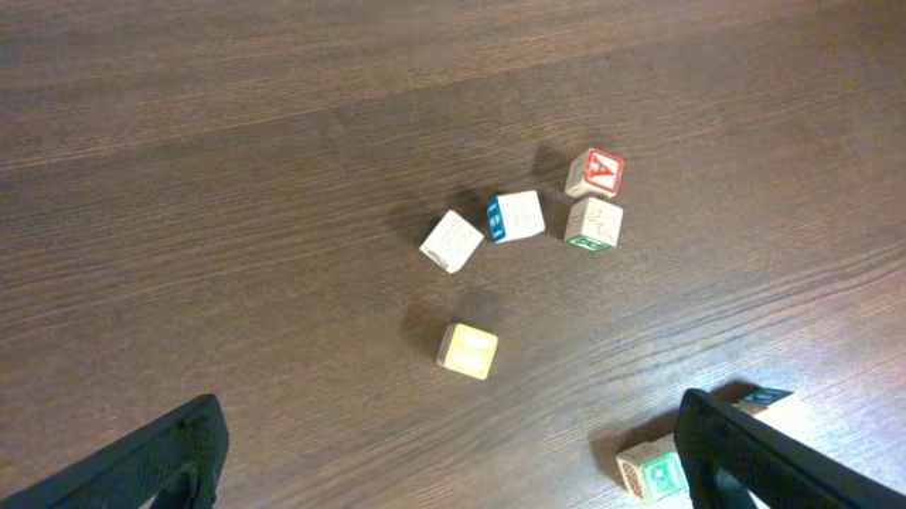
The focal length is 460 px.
**Question:** My fingers vs the red-and-white cube located at <596, 168>: how far apart, left to right?
a) left 10.9 centimetres
b) right 10.9 centimetres
**Answer:** b

**Question:** My fingers vs the yellow-faced cube located at <470, 345>: how far apart, left to right? In cm, please.
**Answer:** Right 1.1 centimetres.

**Question:** The yellow-faced cube located at <470, 345> is how far from the camera?
a) 60.4 centimetres
b) 30.7 centimetres
**Answer:** b

**Question:** So if I just push forward from here, do I pass within 2.8 centimetres of the pale cube located at <450, 242>?
a) No
b) Yes
**Answer:** a

**Question:** How far ahead of the fingertips, along the gripper's axis, is the red-and-white cube located at <596, 168>?
a) 42.9 centimetres
b) 106.1 centimetres
c) 67.5 centimetres
d) 27.3 centimetres
**Answer:** d

**Question:** How much does the wrist need to advance for the fingertips to be even with the pale cube located at <450, 242>?
a) 10.4 centimetres
b) 21.7 centimetres
**Answer:** b

